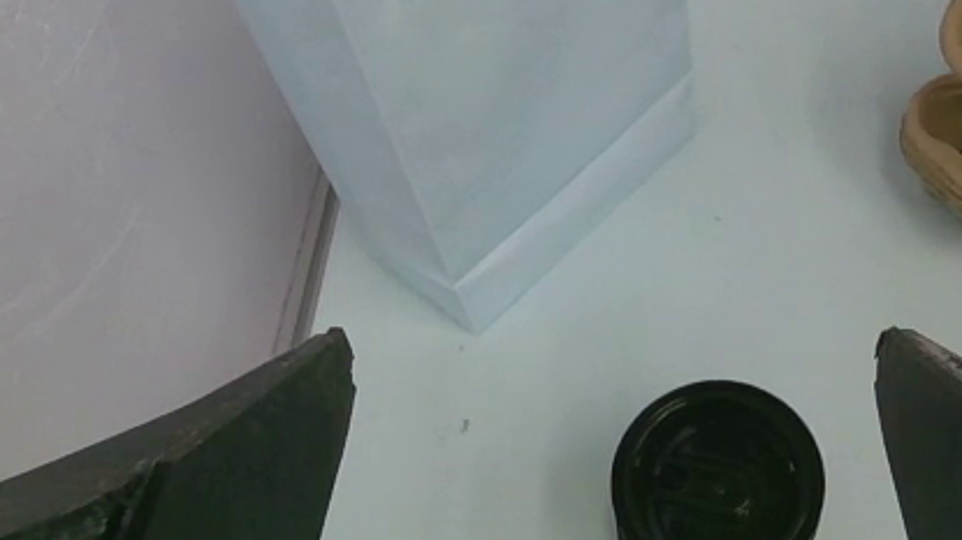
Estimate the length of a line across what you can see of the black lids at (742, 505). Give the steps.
Physical size ≈ 8.6 cm
Endpoints: (613, 505), (821, 505)
Size in pixels = 821 − 613 = 208 px
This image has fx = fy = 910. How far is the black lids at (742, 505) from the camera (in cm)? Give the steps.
Depth = focal length × physical size ÷ size in pixels = 910 × 8.6 ÷ 208 = 37.6 cm
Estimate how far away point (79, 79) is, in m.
0.433
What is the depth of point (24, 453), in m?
0.387
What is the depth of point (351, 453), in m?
0.500
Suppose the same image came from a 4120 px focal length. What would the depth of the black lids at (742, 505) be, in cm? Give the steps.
Depth = focal length × physical size ÷ size in pixels = 4120 × 8.6 ÷ 208 = 170.3 cm
